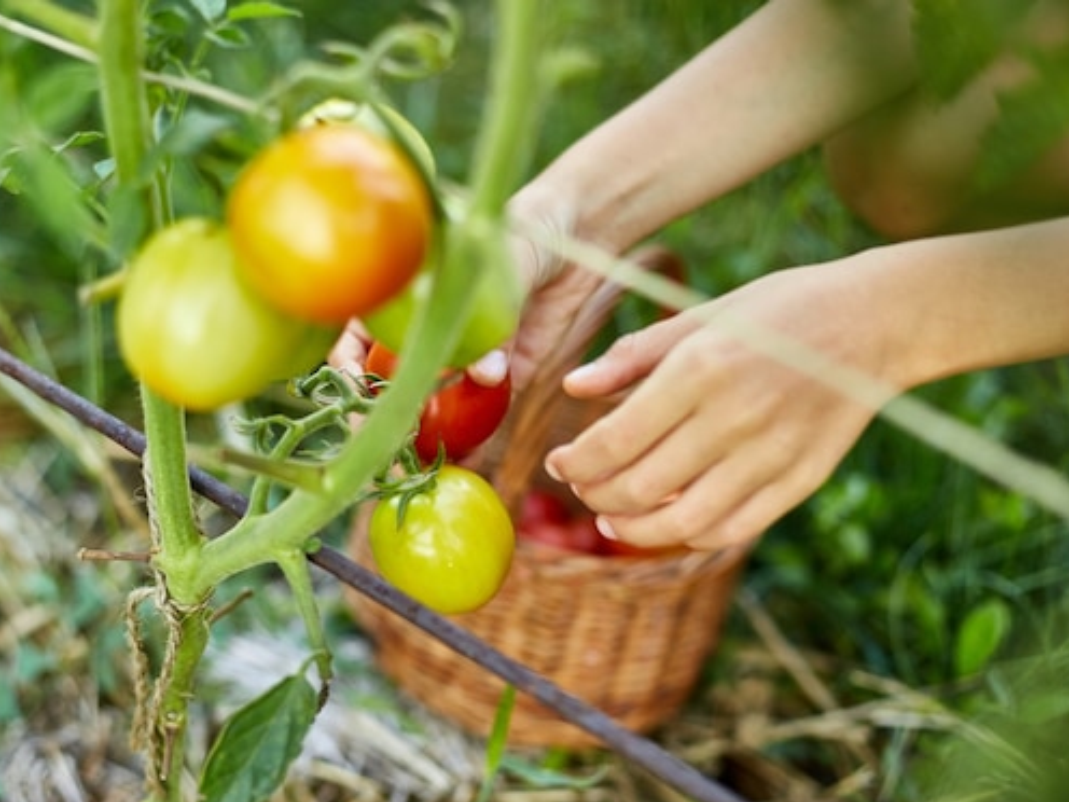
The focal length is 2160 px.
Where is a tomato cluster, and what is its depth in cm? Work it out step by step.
Position in the image: (298, 305)
Edges: (233, 184), (501, 581)
Apparent size = sqrt((501 - 233)^2 + (581 - 184)^2) = 479 px
Actual size ≈ 15.8 cm
Distance from the camera = focal length * actual size / apparent size = 2160 * 15.8 / 479 = 71.2 cm
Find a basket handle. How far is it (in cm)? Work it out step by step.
Position in the image: (550, 378)
Edges: (492, 486), (649, 244)
Apparent size = sqrt((649 - 492)^2 + (486 - 244)^2) = 288 px
Actual size ≈ 15.4 cm
Distance from the camera = focal length * actual size / apparent size = 2160 * 15.4 / 288 = 115.5 cm
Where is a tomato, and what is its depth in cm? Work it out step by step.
Position in the image: (205, 322)
Edges: (130, 268), (285, 378)
Apparent size = sqrt((285 - 130)^2 + (378 - 268)^2) = 190 px
Actual size ≈ 6.3 cm
Distance from the camera = focal length * actual size / apparent size = 2160 * 6.3 / 190 = 71.6 cm
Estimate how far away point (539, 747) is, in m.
1.324
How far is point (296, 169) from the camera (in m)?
0.688
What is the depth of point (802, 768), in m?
1.350
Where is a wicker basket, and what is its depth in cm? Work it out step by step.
Position in the image: (563, 593)
Edges: (542, 744), (641, 253)
Apparent size = sqrt((641 - 542)^2 + (744 - 253)^2) = 501 px
Actual size ≈ 29.2 cm
Distance from the camera = focal length * actual size / apparent size = 2160 * 29.2 / 501 = 125.9 cm
